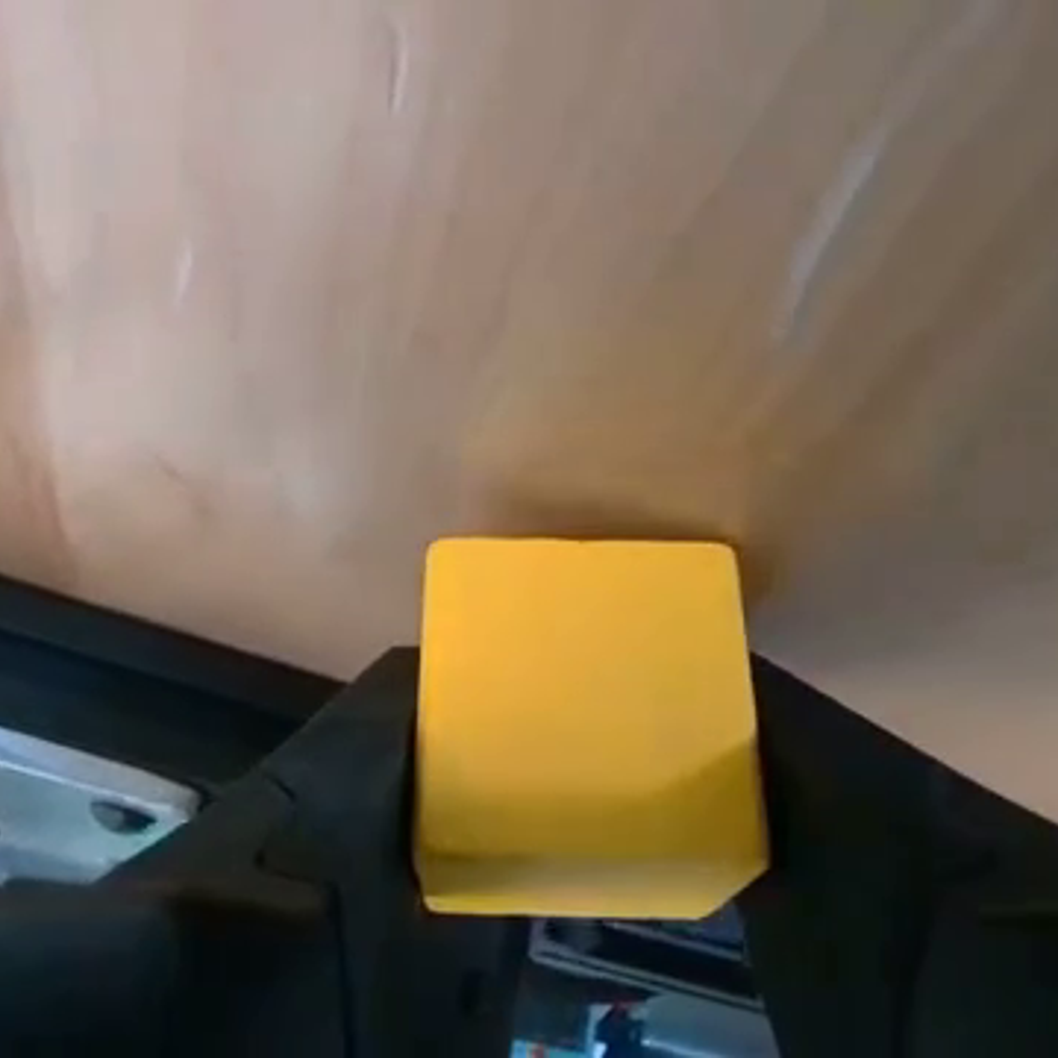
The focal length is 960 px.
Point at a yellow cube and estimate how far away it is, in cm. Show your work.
Position in the image: (580, 692)
Edge pixels: (592, 542), (592, 915)
Apparent size = 915 - 542 = 373 px
Physical size: about 3.3 cm
Distance from the camera = focal length * physical size / apparent size = 960 * 3.3 / 373 = 8.5 cm
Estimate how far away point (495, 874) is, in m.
0.079
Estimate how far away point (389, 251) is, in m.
0.068
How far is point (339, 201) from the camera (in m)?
0.066
